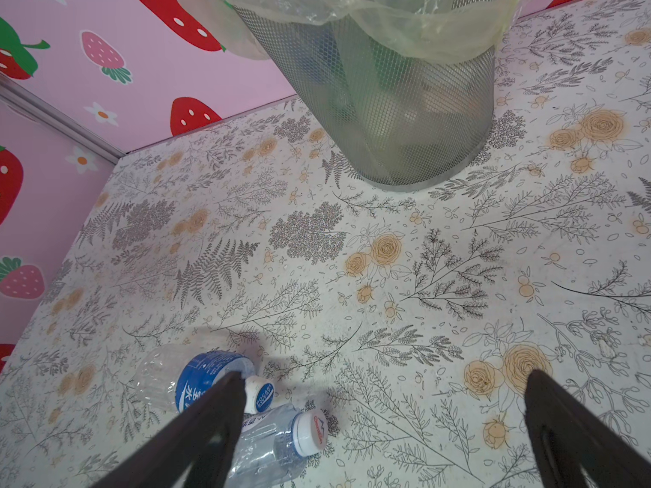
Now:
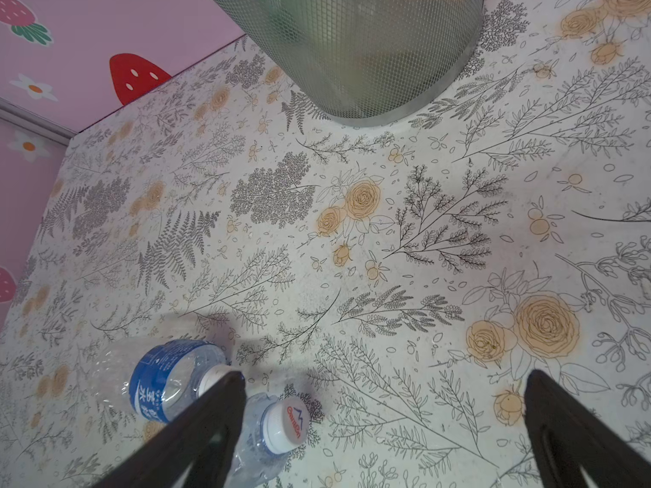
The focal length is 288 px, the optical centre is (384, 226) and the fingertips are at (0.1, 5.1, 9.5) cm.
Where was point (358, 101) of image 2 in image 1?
[391, 173]
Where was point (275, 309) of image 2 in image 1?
[302, 333]
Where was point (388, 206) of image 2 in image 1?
[407, 258]
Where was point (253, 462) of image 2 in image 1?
[273, 465]
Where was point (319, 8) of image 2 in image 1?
[377, 114]
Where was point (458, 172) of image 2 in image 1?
[465, 238]
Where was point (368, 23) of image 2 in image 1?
[410, 125]
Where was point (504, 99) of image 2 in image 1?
[504, 187]
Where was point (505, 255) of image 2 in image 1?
[499, 310]
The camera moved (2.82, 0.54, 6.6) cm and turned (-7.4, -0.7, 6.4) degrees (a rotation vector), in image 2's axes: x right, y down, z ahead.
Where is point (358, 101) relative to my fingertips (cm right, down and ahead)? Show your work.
Match in image 1: (391, 173)
Lens distortion: small, but non-square pixels can throw off triangulation
Depth ≈ 26.9 cm
Right of the camera ≈ -2.5 cm
Down from the camera ≈ -10.9 cm
Offset = (right, down, depth) - fingertips = (-2.5, -10.9, 26.9) - (0.1, 5.1, 9.5) = (-2.6, -16.0, 17.4) cm
Between the fingers? no
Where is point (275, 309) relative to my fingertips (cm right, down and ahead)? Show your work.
Match in image 1: (302, 333)
Lens distortion: small
Without the rotation = (302, 333) rotated by (7.4, 0.7, -6.4) degrees = (319, 300)
Disparity in x = 319 - 275 = 44 px
Pixels from centre = 319 - 384 = -65 px
Depth = (focal length * move right - pixels from centre * move ahead) / disparity = (288 * 2.82 - (-65) * 6.6) / 44 = (812.16 - (-429)) / 44 = 1241.16 / 44 = 28.2 cm
Right of the camera ≈ -10.7 cm
Down from the camera ≈ 7.5 cm
Offset = (right, down, depth) - fingertips = (-10.7, 7.5, 28.2) - (0.1, 5.1, 9.5) = (-10.8, 2.4, 18.7) cm
Between the fingers? no
